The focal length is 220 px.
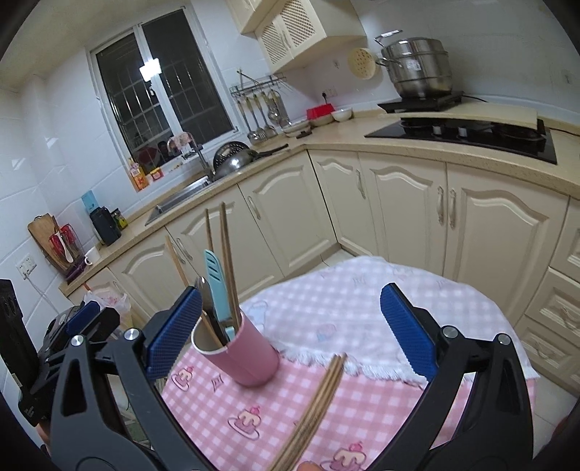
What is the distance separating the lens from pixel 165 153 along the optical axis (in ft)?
4.704

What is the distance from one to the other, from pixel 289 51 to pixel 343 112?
1.901 ft

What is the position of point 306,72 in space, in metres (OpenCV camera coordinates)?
(0.119, -1.290, 1.600)

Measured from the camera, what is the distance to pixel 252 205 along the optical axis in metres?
1.169

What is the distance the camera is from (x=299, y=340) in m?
0.312

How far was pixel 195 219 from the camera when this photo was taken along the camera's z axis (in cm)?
105.1

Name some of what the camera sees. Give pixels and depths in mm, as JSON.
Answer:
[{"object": "cup", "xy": [241, 355], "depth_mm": 230}, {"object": "loose chopsticks", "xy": [314, 409], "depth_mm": 206}]

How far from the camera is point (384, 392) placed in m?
0.196

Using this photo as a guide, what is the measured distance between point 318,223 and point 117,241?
50.15 inches

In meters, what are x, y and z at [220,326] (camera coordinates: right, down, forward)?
(-0.098, 0.141, 0.270)

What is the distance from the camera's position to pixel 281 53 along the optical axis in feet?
4.047

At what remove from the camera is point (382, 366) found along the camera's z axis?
22.6 cm

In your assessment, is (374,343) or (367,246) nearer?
(374,343)

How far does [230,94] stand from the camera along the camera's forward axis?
1440 mm

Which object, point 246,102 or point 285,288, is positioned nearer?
point 285,288

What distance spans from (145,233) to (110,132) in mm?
929

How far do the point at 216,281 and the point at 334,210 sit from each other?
3.690 ft

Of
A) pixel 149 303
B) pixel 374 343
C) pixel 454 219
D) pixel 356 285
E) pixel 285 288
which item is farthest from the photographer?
pixel 149 303
